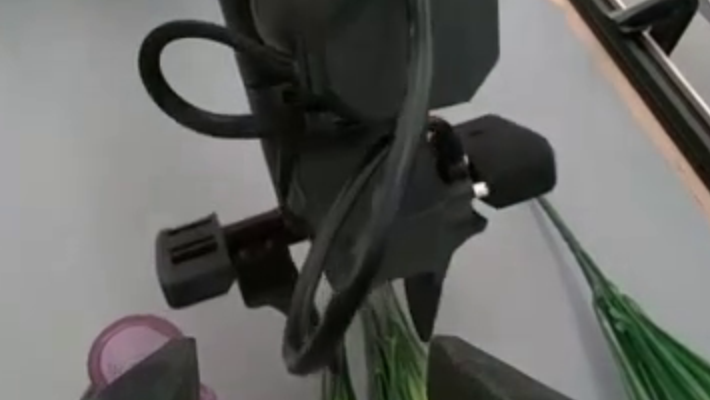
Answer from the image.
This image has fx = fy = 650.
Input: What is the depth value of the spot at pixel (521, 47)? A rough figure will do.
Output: Approx. 57 centimeters.
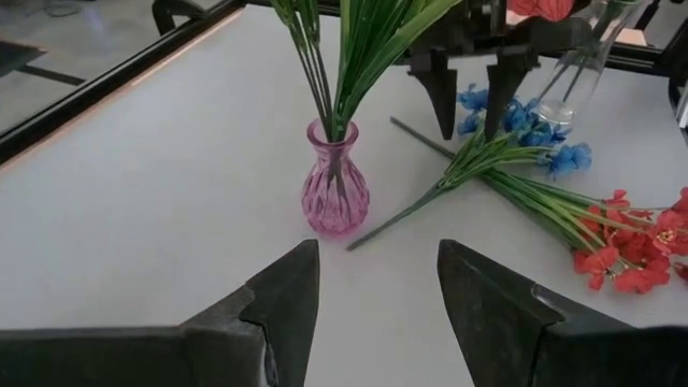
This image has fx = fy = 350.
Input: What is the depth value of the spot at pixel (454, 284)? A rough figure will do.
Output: Approx. 9 centimeters.
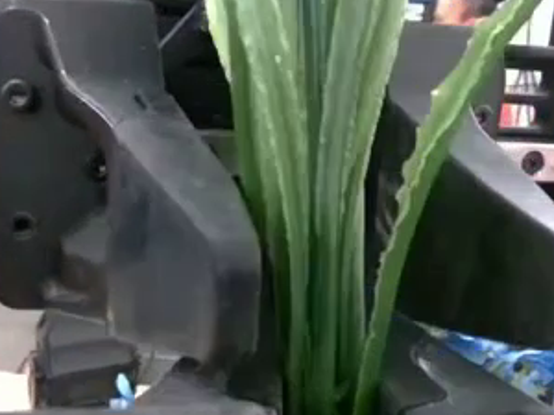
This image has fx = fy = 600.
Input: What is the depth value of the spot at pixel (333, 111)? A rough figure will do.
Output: Approx. 9 centimeters.
